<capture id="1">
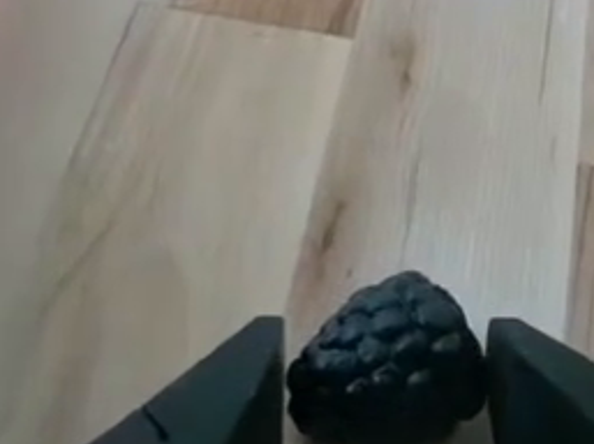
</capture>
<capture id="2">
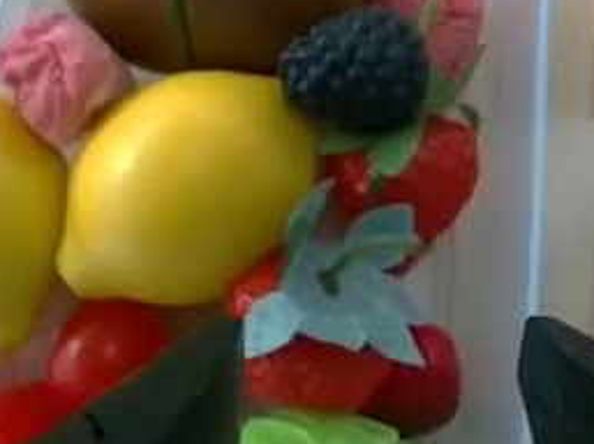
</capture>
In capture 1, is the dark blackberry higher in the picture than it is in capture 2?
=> no
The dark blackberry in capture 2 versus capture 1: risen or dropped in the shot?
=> risen
